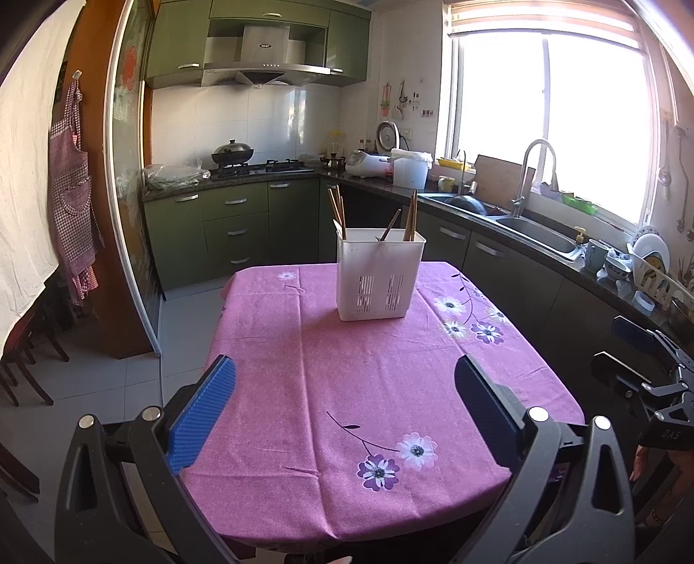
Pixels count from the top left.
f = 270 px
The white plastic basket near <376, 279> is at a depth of 17.4in.
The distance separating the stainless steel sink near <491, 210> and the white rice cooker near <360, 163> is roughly 33.4in.
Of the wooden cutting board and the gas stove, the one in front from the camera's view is the wooden cutting board.
